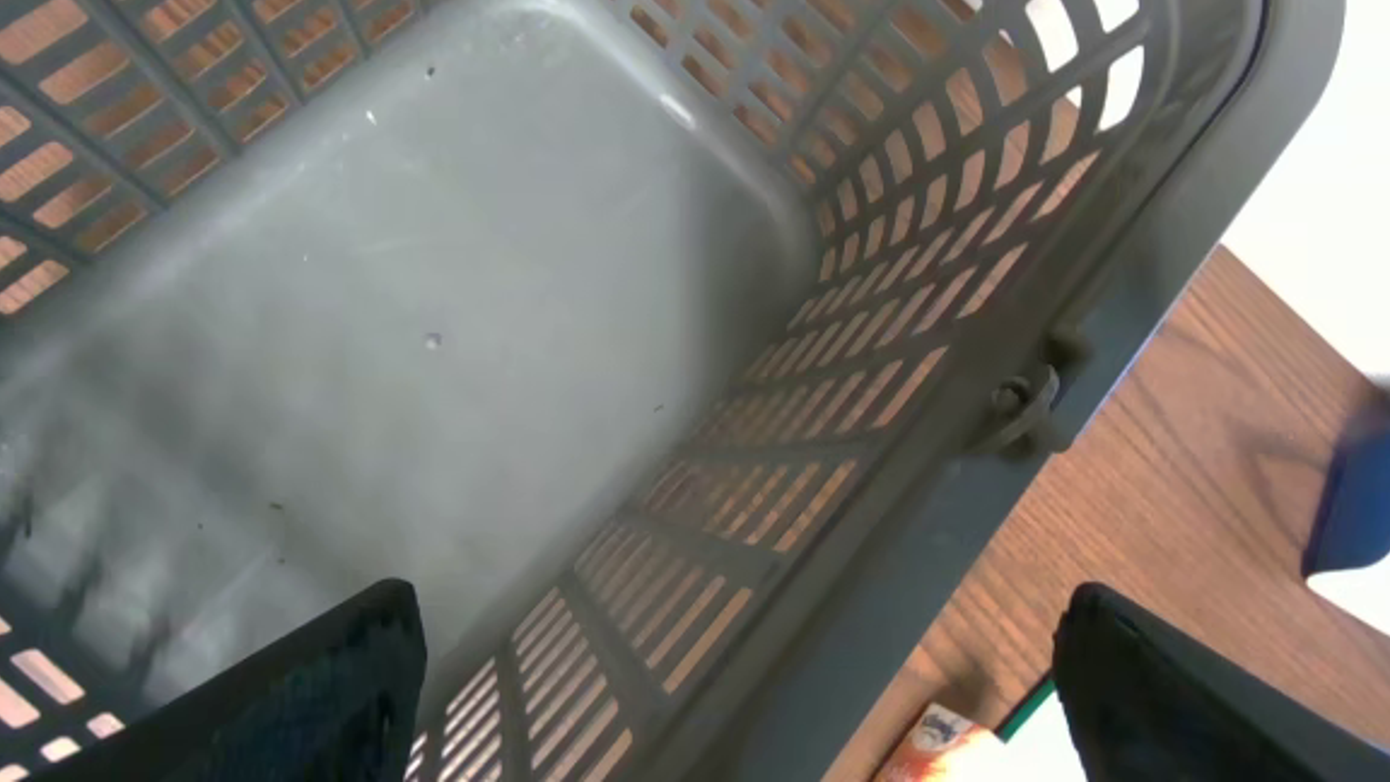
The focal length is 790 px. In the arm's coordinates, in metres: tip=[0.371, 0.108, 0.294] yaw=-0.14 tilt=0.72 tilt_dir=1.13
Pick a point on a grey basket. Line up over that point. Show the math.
Grey basket: at (614, 331)
Going straight down, the gripper lands at: (580, 556)
Offset right in the image ≈ 0.013 m
Offset up in the image ≈ 0.105 m
Image right, in the arm's axes = (cos(yaw), sin(yaw)) = (cos(-0.14), sin(-0.14)) = (0.990, -0.140)
Image up, in the arm's axes = (-sin(yaw), cos(yaw)) = (0.140, 0.990)
Move = offset right × image right + offset up × image up = 0.013 × (0.990, -0.140) + 0.105 × (0.140, 0.990) = (0.028, 0.102) m
Target = tip + move = (0.371, 0.108) + (0.028, 0.102) = (0.399, 0.210) m
Length of the move = √(0.028² + 0.102²) = 0.106 m
Lined up already (within 0.02 m)? 0.106 ≥ 0.02, so no
